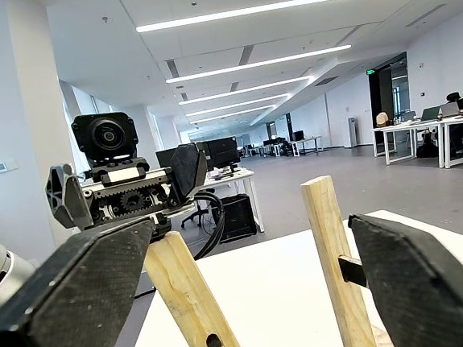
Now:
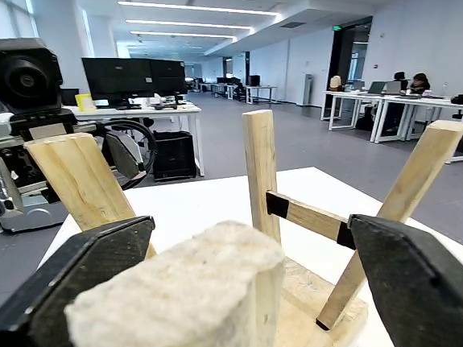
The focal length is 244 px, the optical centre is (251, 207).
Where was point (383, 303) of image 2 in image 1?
on the gripper
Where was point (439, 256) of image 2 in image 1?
on the gripper
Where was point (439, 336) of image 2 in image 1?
on the gripper
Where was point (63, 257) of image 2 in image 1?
on the gripper
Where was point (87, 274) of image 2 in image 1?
on the gripper
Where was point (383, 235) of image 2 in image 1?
on the gripper
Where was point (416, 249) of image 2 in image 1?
on the gripper
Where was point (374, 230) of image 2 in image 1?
on the gripper
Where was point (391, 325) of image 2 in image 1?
on the gripper
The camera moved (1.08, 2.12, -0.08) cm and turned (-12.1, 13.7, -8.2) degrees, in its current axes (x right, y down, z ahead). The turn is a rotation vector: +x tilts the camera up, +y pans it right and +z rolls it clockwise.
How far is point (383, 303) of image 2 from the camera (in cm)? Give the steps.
Match in image 1: it moves with the camera, so can't triangulate
Depth: about 7.6 cm
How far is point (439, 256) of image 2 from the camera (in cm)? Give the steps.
Match in image 1: it moves with the camera, so can't triangulate
Depth: about 6.2 cm
